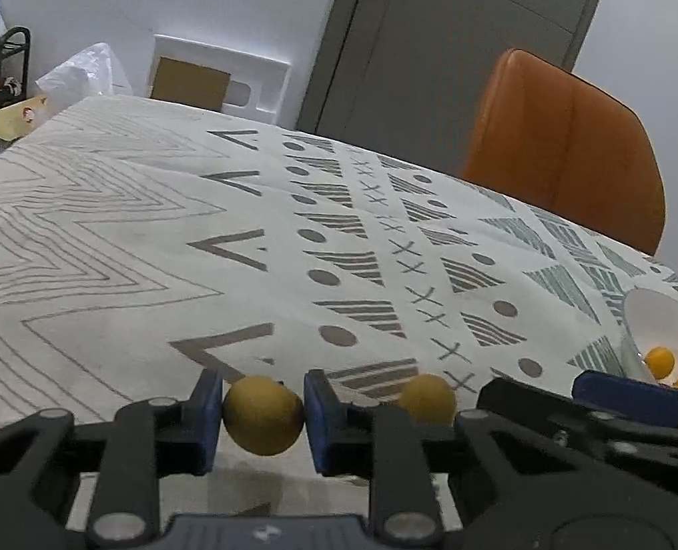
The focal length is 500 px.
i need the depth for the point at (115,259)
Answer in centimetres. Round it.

23

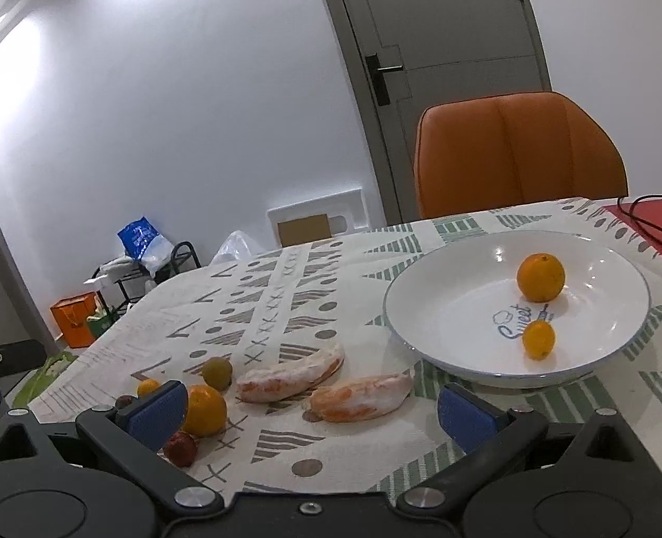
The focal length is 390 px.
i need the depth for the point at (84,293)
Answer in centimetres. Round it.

221

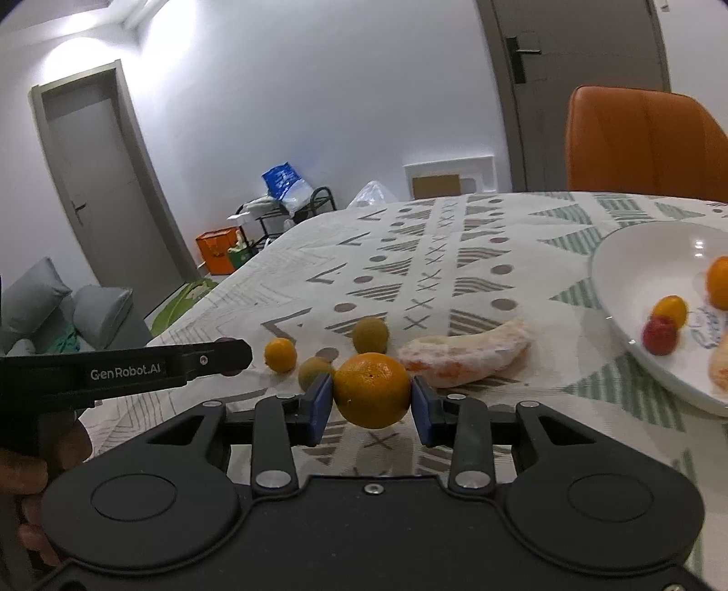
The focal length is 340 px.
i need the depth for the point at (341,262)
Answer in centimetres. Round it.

37

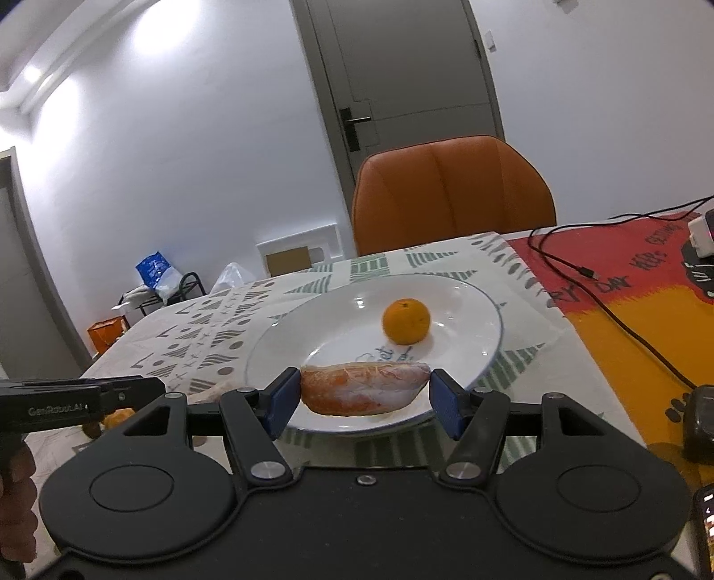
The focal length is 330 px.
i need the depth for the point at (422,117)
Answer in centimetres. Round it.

149

